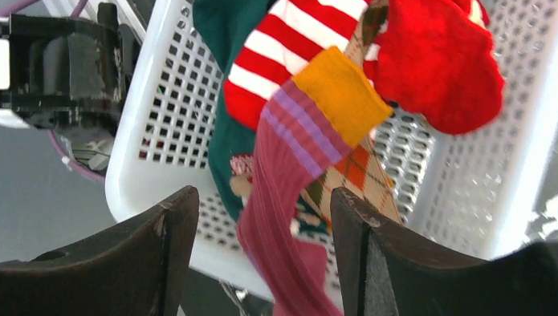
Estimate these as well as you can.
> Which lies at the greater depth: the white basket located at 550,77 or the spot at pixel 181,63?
the spot at pixel 181,63
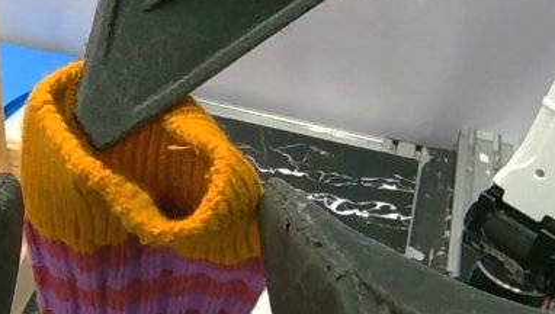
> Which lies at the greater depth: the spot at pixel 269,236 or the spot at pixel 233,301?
the spot at pixel 233,301
